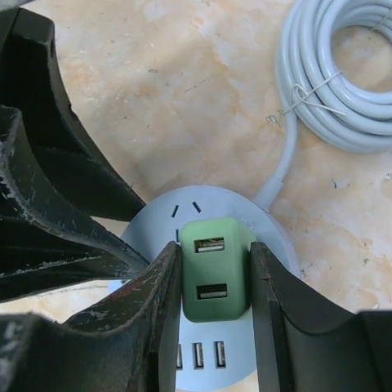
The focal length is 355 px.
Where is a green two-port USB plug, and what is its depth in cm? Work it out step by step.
Position in the image: (213, 273)
Edge pixels: (216, 218), (223, 320)
Size in pixels = sqrt((223 - 216)^2 + (320 - 218)^2) = 102 px
Real size: about 3.8 cm
Distance from the camera = focal length * real size / size in pixels = 355 * 3.8 / 102 = 13.2 cm
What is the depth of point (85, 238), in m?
0.146
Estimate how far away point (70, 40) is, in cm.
23.8
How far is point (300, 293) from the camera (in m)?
0.087
